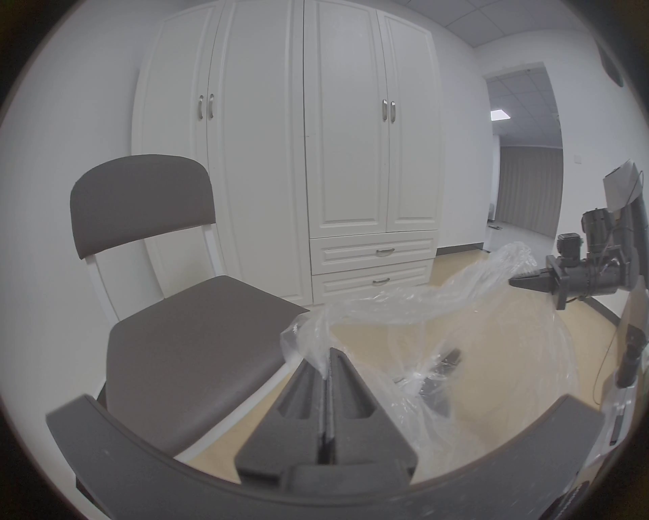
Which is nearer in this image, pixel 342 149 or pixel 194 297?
pixel 194 297

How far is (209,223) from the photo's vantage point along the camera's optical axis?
45.4 centimetres

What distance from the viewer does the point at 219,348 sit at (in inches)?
9.21

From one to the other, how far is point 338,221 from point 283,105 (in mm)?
553

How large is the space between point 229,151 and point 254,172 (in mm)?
134

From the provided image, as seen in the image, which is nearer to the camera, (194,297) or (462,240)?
(194,297)

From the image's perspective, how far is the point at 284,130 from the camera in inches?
23.34

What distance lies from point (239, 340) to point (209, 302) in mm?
160

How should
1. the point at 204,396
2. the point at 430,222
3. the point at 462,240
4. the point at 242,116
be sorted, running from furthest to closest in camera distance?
the point at 462,240 → the point at 430,222 → the point at 242,116 → the point at 204,396

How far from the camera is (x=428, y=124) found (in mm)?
693

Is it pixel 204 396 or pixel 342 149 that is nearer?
pixel 204 396

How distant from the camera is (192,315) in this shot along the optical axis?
30.3cm

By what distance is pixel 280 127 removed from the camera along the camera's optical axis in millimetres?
585

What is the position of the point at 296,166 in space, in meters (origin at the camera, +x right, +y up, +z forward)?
(-0.110, 0.386, 0.660)

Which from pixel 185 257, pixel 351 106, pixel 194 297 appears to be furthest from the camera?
pixel 185 257

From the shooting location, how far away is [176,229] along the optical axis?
1.238 feet

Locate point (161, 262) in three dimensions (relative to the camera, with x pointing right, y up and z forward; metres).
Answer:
(-0.774, -0.011, 0.652)

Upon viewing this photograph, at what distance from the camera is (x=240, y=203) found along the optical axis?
2.174ft

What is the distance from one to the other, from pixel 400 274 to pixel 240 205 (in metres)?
0.922

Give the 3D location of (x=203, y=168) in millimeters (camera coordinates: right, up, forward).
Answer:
(-343, 262, 404)

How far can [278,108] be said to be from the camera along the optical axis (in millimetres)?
552

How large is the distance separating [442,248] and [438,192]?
3.707ft

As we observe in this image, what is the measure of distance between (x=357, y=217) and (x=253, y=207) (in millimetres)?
470
